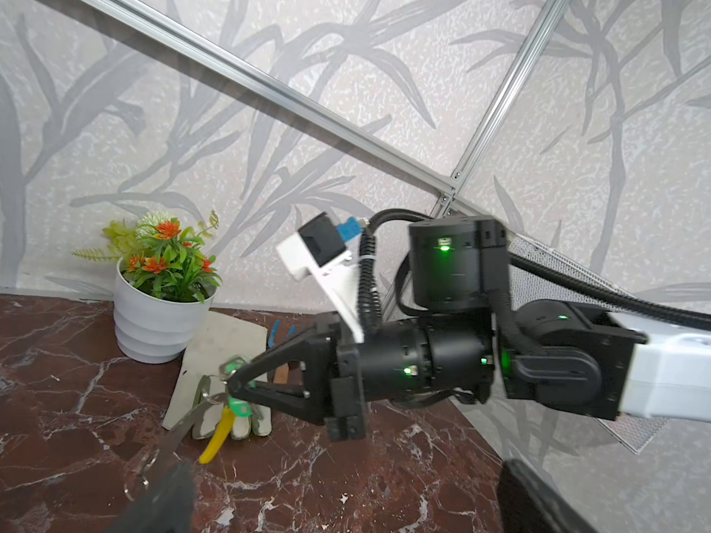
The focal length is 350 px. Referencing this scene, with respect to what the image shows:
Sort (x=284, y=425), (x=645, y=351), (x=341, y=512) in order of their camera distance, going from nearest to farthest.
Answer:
(x=645, y=351)
(x=341, y=512)
(x=284, y=425)

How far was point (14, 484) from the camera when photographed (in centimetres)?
30.6

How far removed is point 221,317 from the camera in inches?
25.05

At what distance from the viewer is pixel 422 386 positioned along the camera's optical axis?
0.260 metres

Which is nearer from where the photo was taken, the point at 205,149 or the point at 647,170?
the point at 205,149

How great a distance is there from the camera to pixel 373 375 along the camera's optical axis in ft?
0.832

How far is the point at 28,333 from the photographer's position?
17.29 inches

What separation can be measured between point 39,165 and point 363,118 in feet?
1.703

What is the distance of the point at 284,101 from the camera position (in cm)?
57.9

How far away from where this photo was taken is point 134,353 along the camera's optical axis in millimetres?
472

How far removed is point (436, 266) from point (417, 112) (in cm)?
60.1

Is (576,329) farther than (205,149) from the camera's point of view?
No

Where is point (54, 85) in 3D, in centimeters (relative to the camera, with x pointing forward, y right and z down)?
(44.1, -37.8, -21.2)

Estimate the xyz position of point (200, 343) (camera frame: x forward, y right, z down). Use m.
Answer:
(0.540, -0.244, 0.114)

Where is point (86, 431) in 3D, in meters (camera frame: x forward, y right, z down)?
(0.372, -0.296, 0.171)

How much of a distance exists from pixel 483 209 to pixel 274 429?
67.1cm

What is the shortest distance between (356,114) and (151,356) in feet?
1.734

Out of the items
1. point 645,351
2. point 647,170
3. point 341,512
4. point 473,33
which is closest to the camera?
point 645,351

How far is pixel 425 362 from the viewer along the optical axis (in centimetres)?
26.1

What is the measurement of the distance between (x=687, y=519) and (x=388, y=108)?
83.0 centimetres

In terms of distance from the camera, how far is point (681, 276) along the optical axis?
603 millimetres

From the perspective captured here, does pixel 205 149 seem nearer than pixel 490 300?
No

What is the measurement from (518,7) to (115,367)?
0.976 m
